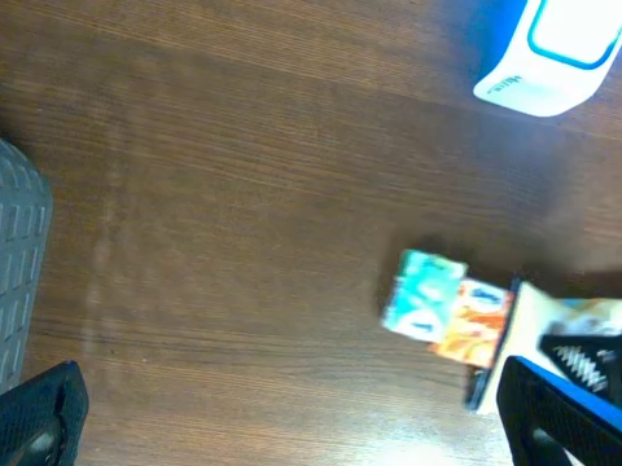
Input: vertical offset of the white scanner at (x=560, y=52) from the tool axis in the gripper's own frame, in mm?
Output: 56 mm up
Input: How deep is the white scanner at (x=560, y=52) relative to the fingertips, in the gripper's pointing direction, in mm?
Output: 296 mm
